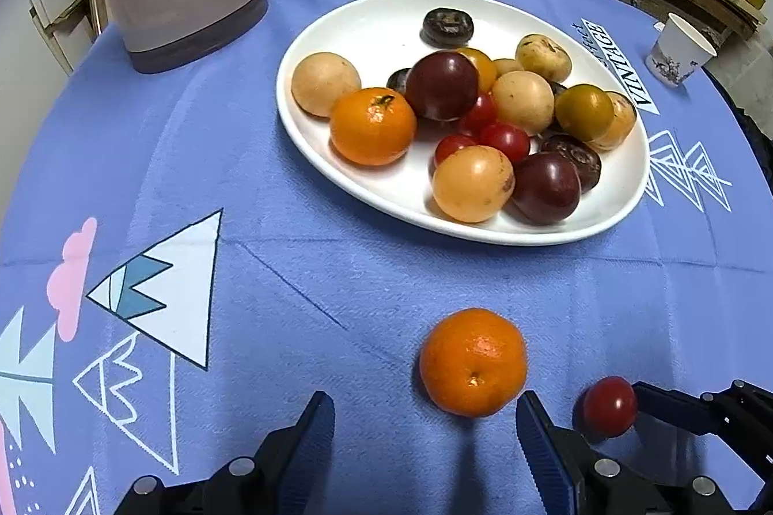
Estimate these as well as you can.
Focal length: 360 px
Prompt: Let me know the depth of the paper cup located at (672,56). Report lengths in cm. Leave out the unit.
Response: 26

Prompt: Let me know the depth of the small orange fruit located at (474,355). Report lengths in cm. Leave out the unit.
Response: 14

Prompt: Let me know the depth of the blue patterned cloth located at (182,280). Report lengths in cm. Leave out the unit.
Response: 17

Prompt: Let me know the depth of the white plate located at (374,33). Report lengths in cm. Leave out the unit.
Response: 22

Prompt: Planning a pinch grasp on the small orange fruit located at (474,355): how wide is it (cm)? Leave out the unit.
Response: 5

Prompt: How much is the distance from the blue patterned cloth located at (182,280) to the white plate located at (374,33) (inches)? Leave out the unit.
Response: 9

